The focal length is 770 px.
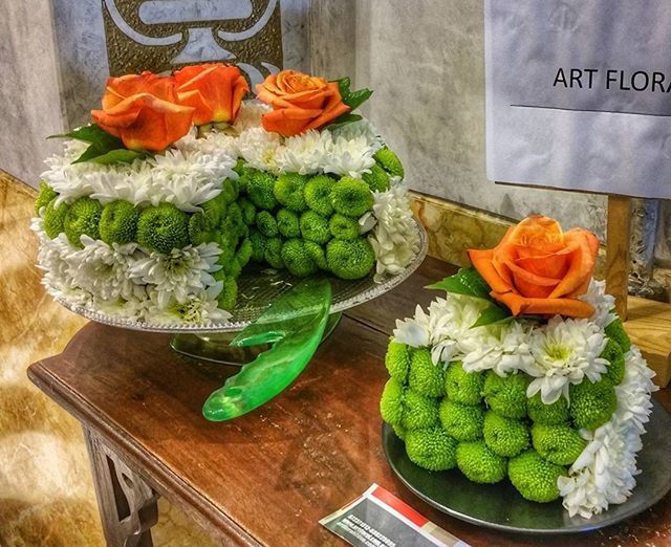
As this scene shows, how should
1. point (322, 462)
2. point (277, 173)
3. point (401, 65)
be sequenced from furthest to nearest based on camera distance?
point (401, 65) → point (277, 173) → point (322, 462)

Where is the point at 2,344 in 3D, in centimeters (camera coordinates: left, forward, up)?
(58, 135, -12)

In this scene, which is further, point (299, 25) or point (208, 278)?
point (299, 25)

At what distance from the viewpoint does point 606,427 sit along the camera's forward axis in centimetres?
53

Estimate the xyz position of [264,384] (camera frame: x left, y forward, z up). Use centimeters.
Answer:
(6, 68, -10)

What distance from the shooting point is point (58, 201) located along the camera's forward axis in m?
0.72

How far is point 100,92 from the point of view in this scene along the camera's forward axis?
0.95 meters

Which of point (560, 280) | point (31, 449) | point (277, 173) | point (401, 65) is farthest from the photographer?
point (31, 449)

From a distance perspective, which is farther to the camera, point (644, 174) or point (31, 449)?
point (31, 449)

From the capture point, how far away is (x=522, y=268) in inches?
21.1

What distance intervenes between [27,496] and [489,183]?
3.60ft

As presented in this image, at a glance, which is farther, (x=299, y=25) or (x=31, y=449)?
(x=31, y=449)

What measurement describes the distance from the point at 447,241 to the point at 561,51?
37 cm

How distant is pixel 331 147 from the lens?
0.79m

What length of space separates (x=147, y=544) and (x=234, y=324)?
519mm

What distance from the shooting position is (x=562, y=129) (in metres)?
0.69

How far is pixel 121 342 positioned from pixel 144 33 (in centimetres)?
38

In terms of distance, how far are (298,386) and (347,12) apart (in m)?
0.57

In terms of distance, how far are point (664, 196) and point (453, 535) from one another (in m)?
0.34

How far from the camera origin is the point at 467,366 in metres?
0.54

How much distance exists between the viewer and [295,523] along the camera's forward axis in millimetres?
572

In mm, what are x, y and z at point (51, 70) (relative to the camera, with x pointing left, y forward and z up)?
(338, 919, 242)

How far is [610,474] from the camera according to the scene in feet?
1.73
